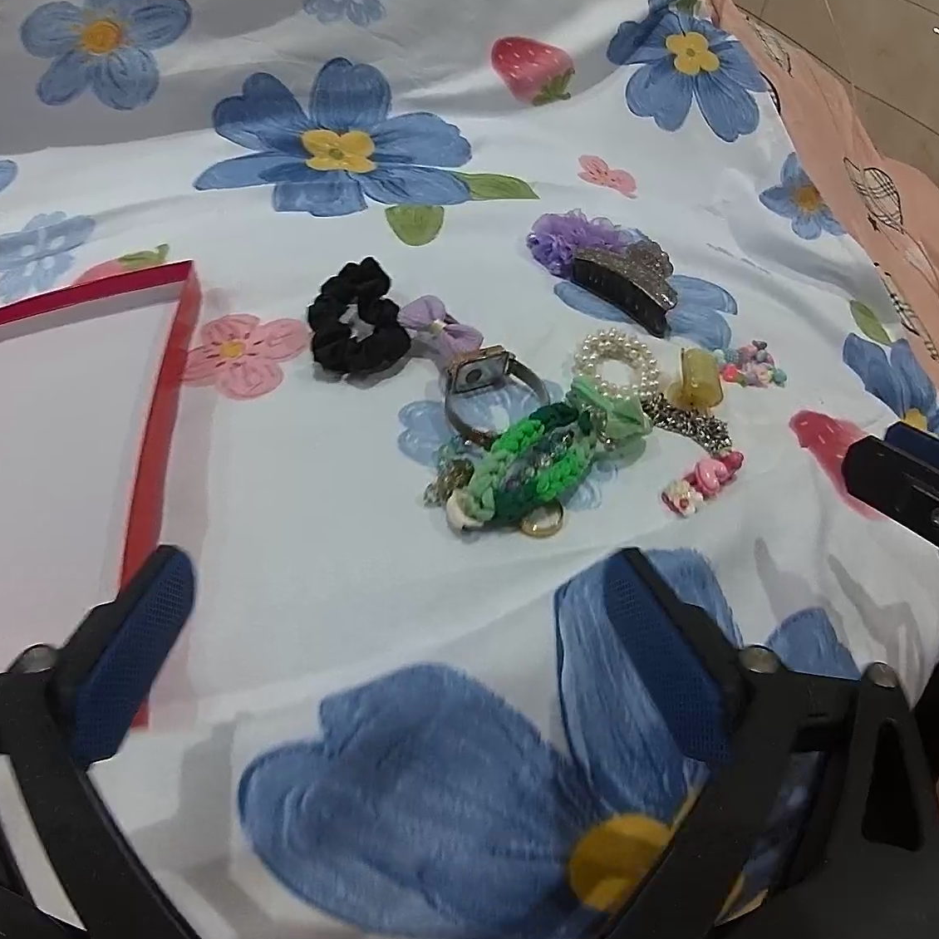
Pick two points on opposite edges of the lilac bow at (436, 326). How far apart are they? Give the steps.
Real size ≈ 4.4 cm
Edges: (409, 303), (466, 351)
Size in pixels = √((466 − 409)² + (351 − 303)²) = 75 px
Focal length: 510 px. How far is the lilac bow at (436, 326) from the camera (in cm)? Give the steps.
Depth = focal length × real size ÷ size in pixels = 510 × 4.4 ÷ 75 = 29.9 cm
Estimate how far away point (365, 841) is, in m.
0.115
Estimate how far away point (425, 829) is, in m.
0.119
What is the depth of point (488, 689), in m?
0.142
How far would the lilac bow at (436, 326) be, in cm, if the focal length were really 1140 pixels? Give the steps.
Depth = focal length × real size ÷ size in pixels = 1140 × 4.4 ÷ 75 = 66.9 cm
